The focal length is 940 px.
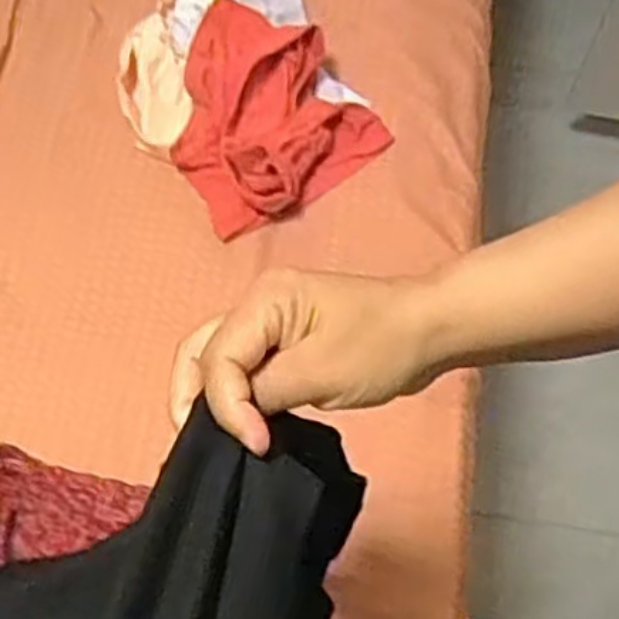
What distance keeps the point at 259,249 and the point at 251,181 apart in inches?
2.67

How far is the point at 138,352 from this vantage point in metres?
0.88

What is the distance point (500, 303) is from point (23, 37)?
0.83 meters

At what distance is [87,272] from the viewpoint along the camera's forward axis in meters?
0.92

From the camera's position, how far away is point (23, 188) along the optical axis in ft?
3.15

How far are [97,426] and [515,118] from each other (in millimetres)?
1079

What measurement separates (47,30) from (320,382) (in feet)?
2.67

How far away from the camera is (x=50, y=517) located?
686 mm

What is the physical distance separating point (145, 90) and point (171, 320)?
0.821 feet

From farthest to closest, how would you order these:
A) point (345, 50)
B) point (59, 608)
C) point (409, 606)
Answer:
1. point (345, 50)
2. point (409, 606)
3. point (59, 608)

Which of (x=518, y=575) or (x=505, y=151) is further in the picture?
(x=505, y=151)

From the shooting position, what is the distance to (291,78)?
0.96m

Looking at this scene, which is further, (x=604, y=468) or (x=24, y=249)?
(x=604, y=468)

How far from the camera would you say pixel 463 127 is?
1003 mm

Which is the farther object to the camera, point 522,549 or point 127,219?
point 522,549

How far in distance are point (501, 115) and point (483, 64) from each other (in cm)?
64.3

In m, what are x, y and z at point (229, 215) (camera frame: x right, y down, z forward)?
(-0.079, -0.093, 0.922)

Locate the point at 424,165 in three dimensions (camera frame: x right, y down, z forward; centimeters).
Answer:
(11.7, -14.7, 96.6)

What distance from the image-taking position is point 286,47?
95.6 cm

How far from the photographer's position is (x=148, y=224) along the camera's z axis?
936mm

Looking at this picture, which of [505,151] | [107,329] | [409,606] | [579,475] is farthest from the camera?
[505,151]

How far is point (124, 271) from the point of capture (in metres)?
0.92

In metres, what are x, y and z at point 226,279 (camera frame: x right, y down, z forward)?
(-0.080, -0.029, 0.899)
